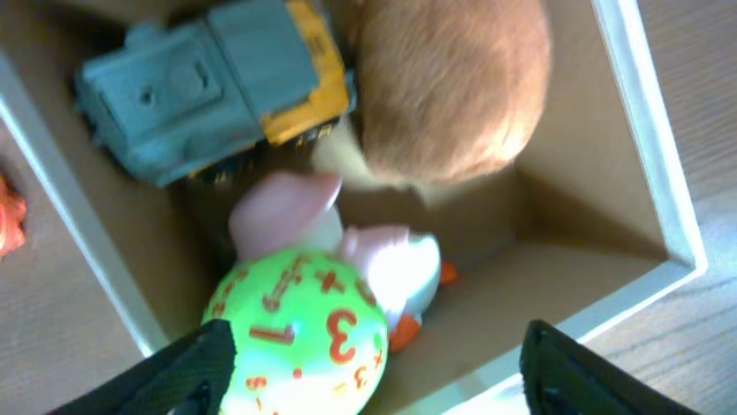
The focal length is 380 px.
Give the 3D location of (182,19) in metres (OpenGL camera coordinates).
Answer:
(-0.094, 0.094, -0.184)

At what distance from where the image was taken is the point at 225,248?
203 millimetres

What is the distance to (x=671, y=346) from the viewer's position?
27.4 centimetres

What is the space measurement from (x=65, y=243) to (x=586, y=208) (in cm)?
26.2

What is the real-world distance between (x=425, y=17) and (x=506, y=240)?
0.485 feet

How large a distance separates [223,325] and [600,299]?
0.431 feet

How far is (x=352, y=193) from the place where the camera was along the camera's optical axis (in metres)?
0.21

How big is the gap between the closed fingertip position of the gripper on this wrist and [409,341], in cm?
8.2

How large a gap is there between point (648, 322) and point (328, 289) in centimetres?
26.6

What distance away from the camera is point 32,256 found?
0.617 feet

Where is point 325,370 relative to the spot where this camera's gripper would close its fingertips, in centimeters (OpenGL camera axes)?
(-1.3, -1.6, -1.8)

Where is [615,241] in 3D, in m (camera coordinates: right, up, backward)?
(0.111, -0.015, -0.168)

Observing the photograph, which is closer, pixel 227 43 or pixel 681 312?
pixel 227 43

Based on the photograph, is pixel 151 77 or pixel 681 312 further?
pixel 681 312

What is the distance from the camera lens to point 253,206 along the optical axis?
0.15 meters

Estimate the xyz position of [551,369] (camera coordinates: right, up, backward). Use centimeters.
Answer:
(3.9, -3.5, -8.1)

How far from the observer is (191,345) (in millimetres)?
77

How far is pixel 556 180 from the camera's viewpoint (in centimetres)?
19.2

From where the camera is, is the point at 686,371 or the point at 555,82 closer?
the point at 555,82

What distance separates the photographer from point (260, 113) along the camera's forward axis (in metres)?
0.14

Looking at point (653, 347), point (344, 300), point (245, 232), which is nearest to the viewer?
point (344, 300)

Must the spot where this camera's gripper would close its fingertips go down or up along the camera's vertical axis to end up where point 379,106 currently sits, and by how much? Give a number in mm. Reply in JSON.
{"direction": "up", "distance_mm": 75}

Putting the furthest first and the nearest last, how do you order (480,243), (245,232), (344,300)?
(480,243) → (245,232) → (344,300)

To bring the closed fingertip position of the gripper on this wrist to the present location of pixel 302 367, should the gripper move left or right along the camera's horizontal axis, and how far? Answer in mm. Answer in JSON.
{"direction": "left", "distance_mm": 20}

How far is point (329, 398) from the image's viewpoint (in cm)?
11.6

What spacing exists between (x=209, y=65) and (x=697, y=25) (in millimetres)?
310

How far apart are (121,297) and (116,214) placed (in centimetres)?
2.9
